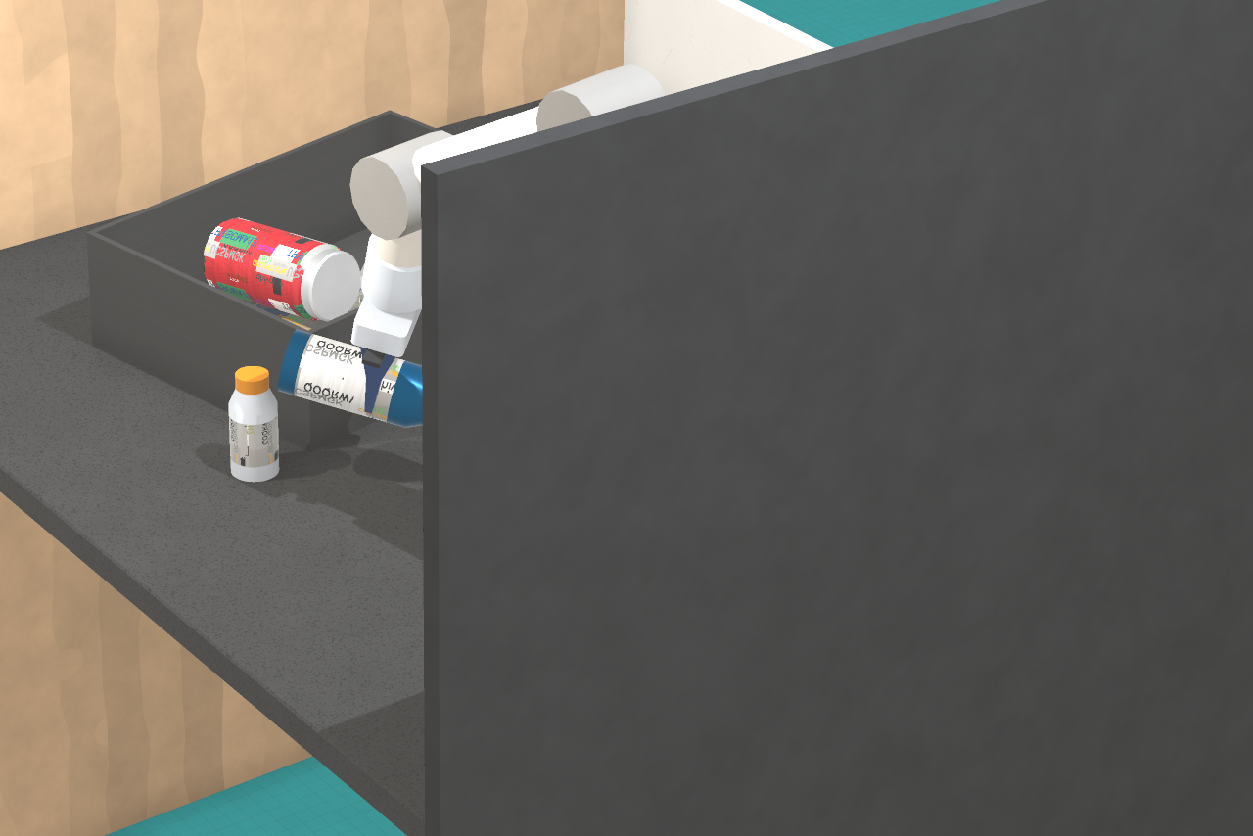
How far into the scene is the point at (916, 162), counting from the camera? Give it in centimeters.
It's about 279 cm away.

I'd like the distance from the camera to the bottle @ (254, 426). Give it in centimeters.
The depth is 323 cm.

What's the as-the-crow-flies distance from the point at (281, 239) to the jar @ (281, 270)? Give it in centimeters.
They're about 4 cm apart.

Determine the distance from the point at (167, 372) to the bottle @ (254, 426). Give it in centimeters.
It's about 21 cm.

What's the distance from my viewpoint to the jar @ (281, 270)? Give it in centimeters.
Close to 332 cm.

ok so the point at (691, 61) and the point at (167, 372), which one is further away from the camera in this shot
The point at (691, 61) is more distant.

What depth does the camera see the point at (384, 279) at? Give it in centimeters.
It's about 308 cm away.

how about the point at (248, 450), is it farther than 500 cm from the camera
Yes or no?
No.

